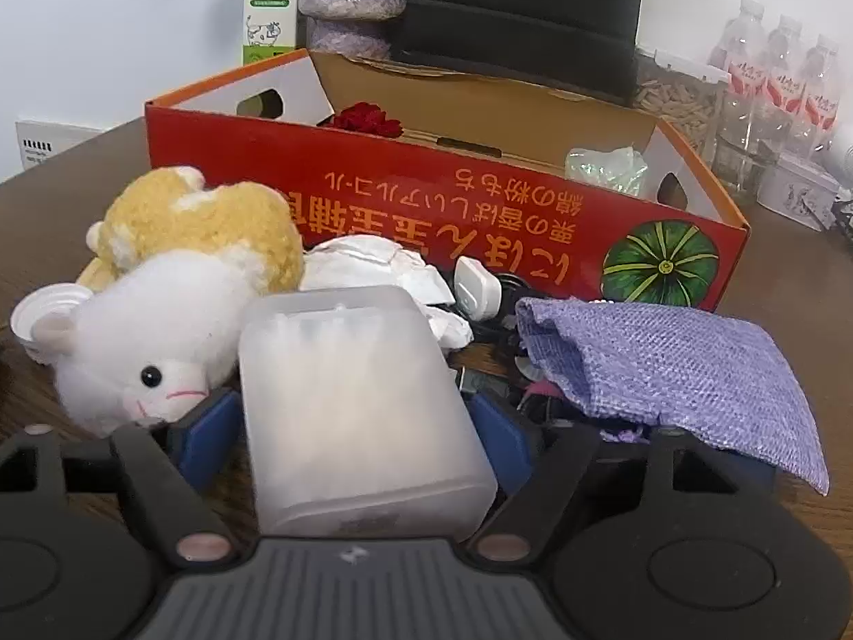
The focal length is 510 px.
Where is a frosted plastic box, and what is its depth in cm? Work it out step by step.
Position in the image: (359, 400)
Opposite edges: (245, 428), (465, 406)
Size in the image = √((465 − 245)² + (428 − 406)²) = 221 px
Real size ≈ 5.8 cm
Depth = focal length × real size ÷ size in the image = 510 × 5.8 ÷ 221 = 13.4 cm
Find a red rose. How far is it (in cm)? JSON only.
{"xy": [367, 119], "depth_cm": 39.5}
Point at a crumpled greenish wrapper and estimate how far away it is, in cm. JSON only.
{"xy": [606, 169], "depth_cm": 29.4}
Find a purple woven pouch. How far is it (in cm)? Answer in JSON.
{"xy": [678, 365], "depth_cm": 13.1}
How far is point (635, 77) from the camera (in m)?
0.46
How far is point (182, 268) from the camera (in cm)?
17.1
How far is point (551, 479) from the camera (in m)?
0.07
